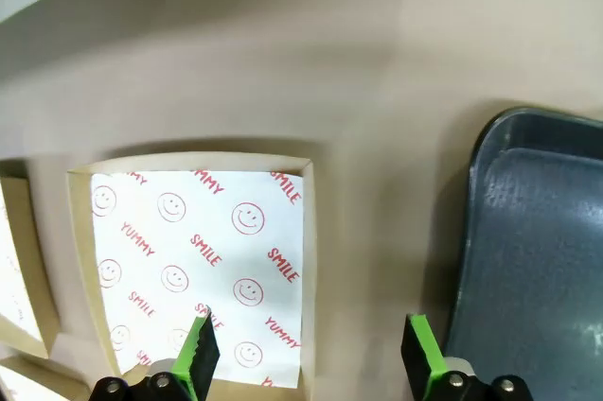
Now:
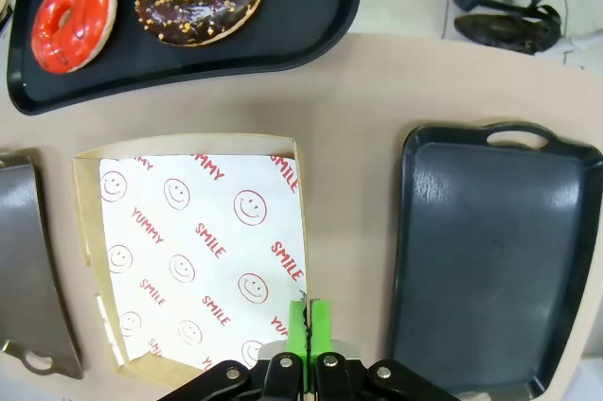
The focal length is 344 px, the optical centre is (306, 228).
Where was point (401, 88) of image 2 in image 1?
[462, 28]
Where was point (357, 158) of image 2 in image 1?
[365, 176]
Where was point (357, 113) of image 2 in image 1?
[366, 75]
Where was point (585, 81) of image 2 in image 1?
out of view
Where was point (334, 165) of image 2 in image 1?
[314, 192]
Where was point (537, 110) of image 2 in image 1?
out of view
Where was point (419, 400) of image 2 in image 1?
on the gripper
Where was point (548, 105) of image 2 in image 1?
out of view
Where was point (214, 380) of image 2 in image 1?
on the gripper
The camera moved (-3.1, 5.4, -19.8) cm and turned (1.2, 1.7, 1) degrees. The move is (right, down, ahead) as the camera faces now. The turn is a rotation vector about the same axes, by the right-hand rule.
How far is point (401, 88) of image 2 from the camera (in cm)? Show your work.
In image 1: (462, 28)
Lens distortion: too large to triangulate
Depth ≈ 33.9 cm
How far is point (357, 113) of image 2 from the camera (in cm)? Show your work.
In image 1: (366, 75)
Lens distortion: too large to triangulate
Depth ≈ 35.0 cm
